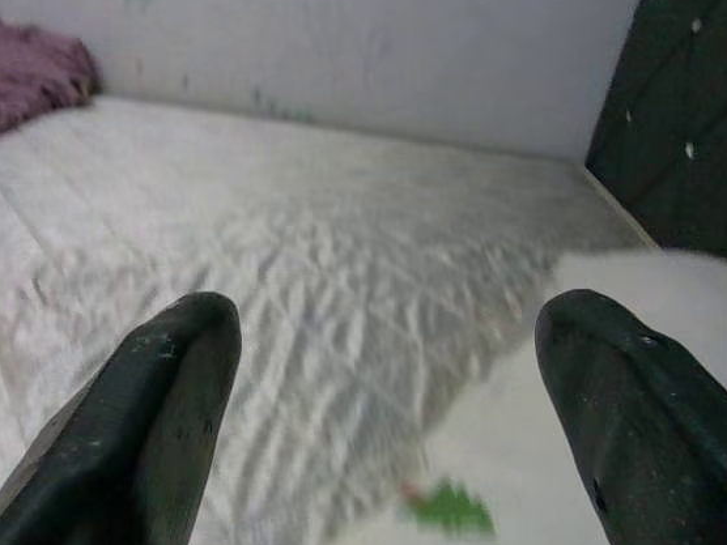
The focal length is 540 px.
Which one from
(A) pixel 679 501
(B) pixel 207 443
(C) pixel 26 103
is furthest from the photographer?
(C) pixel 26 103

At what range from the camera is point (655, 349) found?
73 mm

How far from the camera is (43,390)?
0.479m

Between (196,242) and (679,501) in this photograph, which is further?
(196,242)

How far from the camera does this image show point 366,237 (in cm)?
83.4

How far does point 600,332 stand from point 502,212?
945mm

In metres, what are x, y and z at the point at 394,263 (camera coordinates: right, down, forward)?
(0.044, -0.013, 0.773)

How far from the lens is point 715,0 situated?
35.24 inches

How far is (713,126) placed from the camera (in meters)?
0.848

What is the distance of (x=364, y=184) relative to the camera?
3.375 feet

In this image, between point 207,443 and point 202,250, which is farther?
point 202,250

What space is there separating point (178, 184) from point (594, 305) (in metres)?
0.920

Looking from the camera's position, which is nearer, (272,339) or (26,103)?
(272,339)

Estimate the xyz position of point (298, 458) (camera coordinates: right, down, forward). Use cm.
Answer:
(-5.5, 15.7, 44.7)

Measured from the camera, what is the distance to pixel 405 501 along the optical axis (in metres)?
0.279

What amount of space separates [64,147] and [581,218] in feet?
3.245

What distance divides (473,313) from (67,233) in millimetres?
562

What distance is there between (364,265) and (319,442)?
0.331m

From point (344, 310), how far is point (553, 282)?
24.3 centimetres

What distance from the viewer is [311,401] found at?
508mm

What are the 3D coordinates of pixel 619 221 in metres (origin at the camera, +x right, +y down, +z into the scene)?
(0.488, -0.097, 1.030)

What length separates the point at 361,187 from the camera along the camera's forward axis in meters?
1.019

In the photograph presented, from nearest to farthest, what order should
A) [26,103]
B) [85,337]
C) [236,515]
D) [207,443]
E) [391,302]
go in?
[207,443]
[236,515]
[85,337]
[391,302]
[26,103]
